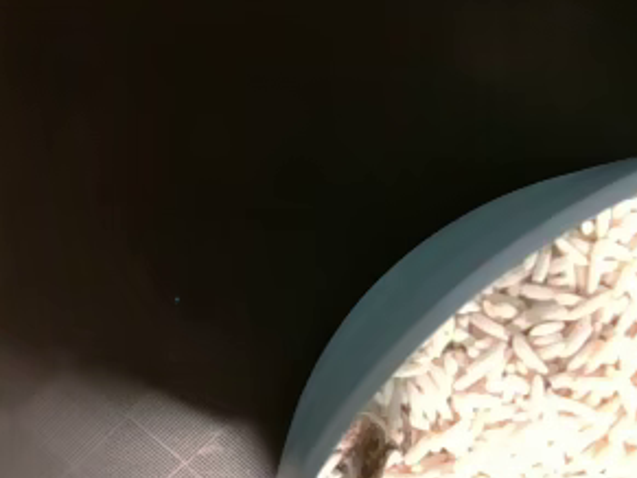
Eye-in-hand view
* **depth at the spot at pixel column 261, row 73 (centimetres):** 9.9
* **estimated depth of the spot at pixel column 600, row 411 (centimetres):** 11.3
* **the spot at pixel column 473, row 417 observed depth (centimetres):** 11.0
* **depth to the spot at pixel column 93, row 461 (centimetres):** 10.9
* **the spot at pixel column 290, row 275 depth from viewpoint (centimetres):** 10.6
